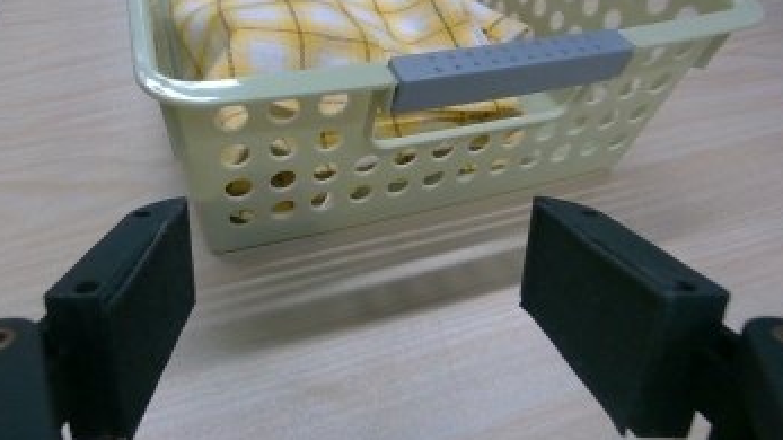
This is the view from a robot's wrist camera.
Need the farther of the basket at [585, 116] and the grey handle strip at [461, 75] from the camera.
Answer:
The basket is the farther one.
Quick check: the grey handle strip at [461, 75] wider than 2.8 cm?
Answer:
nope
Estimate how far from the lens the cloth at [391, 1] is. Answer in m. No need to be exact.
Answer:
0.27 m, roughly.
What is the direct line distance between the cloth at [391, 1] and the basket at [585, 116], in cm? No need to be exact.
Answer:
I'd say 13 cm.
